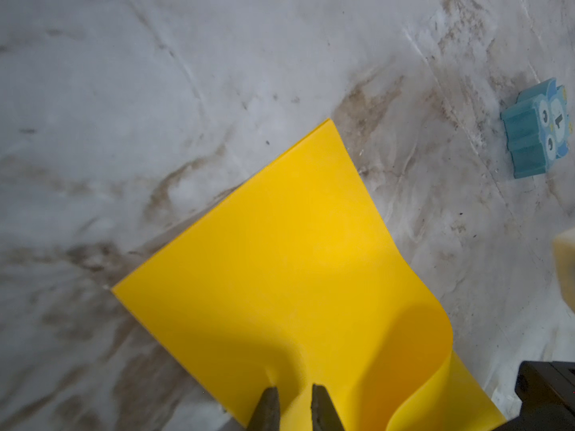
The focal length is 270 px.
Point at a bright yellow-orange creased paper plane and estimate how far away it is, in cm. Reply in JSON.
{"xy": [285, 297], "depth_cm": 10.0}
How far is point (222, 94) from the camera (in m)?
0.090
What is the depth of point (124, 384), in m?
0.075
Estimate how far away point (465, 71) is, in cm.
16.8
